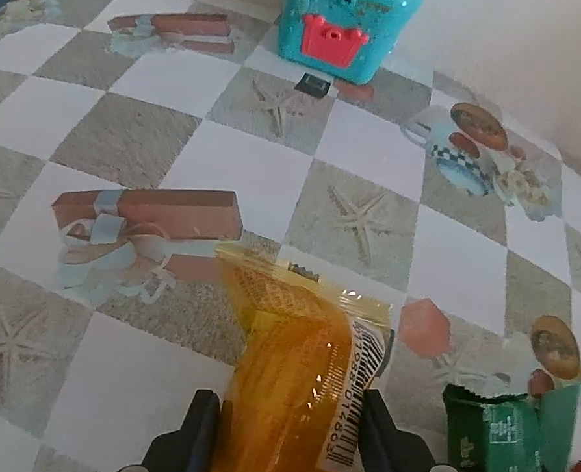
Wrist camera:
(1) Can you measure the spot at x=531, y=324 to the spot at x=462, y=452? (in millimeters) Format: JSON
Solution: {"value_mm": 112}
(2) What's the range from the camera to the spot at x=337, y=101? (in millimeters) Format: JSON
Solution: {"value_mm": 254}
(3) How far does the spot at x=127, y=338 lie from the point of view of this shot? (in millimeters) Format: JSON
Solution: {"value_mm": 152}
